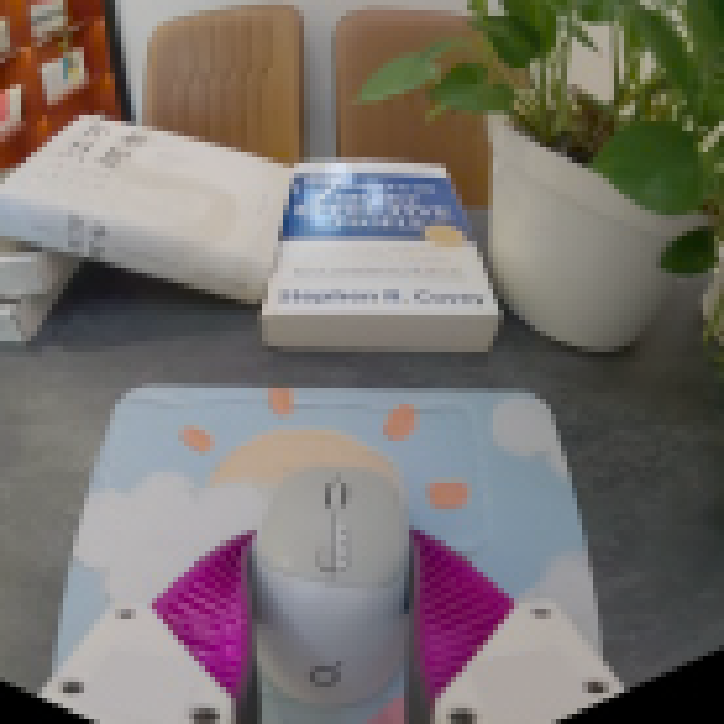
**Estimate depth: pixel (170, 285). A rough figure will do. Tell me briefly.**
Pixel (170, 285) sits about 0.32 meters away.

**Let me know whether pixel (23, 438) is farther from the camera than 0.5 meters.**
No

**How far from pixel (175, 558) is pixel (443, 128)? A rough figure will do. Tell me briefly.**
Just about 0.85 meters.

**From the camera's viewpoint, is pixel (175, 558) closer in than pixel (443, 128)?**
Yes

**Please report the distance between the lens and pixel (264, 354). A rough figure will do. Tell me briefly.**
That's 0.28 meters.

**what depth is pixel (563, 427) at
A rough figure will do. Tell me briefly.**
Around 0.25 meters.

